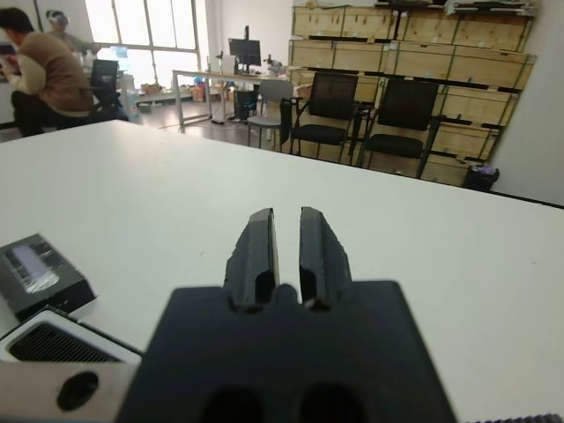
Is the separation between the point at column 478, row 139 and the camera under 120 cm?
No
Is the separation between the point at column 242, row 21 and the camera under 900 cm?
Yes
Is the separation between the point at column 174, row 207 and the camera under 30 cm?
No
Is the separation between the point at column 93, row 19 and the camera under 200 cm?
No
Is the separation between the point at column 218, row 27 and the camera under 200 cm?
No
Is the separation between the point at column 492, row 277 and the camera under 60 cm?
Yes
